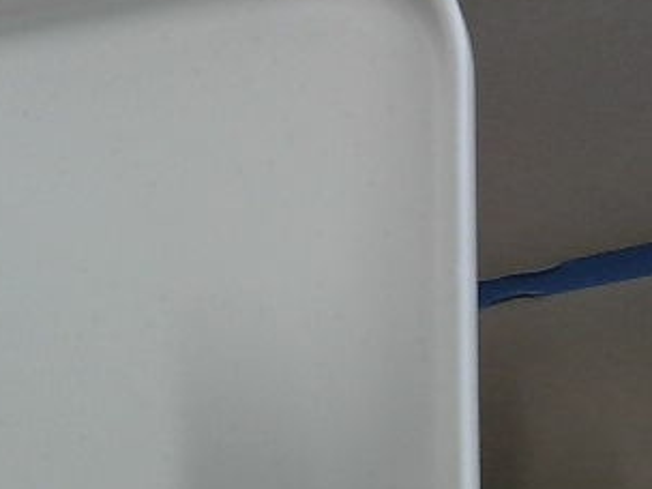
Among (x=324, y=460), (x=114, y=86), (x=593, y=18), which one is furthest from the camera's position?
(x=593, y=18)

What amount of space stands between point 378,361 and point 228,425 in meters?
0.03

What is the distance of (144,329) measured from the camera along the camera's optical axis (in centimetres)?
20.0

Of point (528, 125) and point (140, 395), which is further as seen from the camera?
point (528, 125)

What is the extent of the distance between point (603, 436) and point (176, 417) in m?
0.16

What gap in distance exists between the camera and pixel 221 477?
0.634 feet

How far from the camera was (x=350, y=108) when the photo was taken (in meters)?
0.19

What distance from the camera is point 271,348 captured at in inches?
7.48

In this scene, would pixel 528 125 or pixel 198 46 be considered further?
pixel 528 125

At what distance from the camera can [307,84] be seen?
0.19 meters

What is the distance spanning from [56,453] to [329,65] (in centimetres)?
9.6

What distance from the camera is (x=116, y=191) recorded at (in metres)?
0.20

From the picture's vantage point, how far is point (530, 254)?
12.79 inches

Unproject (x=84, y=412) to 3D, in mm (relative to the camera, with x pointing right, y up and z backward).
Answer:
(-49, -34, -204)

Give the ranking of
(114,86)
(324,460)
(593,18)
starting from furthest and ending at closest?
1. (593,18)
2. (114,86)
3. (324,460)

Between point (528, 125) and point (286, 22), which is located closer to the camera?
point (286, 22)

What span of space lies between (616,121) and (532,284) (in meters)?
0.06

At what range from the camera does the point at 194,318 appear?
0.20 m

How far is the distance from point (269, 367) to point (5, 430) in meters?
0.06

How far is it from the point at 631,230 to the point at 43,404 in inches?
7.48

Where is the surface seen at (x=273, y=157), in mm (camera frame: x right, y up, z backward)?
(-10, 17, -193)

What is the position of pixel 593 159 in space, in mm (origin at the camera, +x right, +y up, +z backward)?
(87, 28, -319)

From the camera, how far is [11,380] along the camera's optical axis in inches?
8.26
